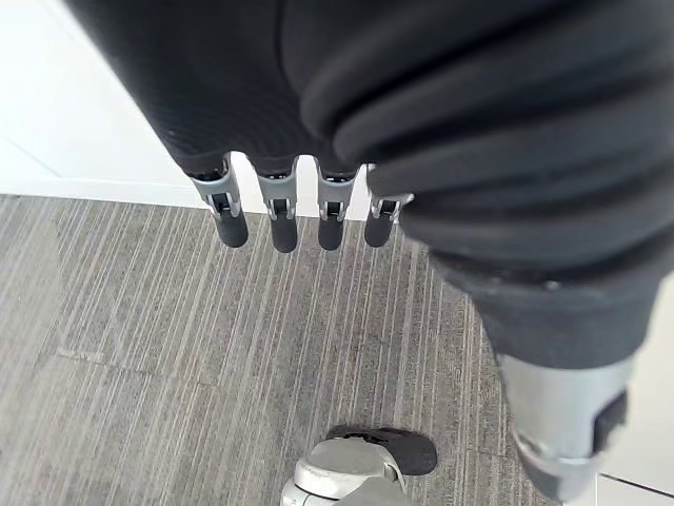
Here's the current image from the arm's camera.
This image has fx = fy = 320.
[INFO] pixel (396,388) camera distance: 505 millimetres
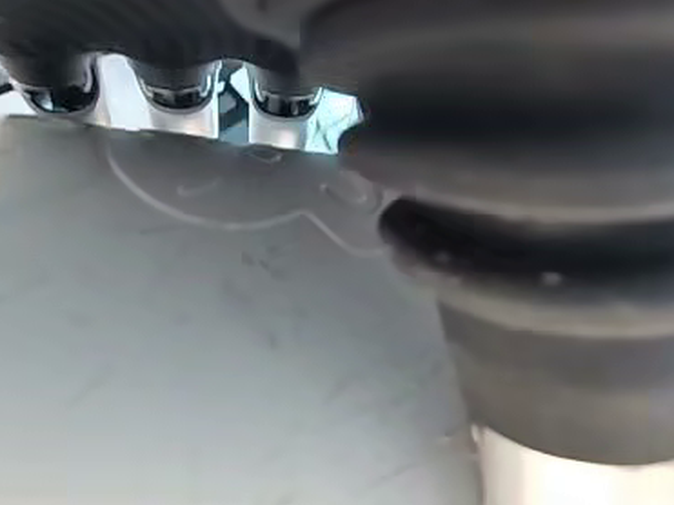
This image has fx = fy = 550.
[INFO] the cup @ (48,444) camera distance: 74 millimetres
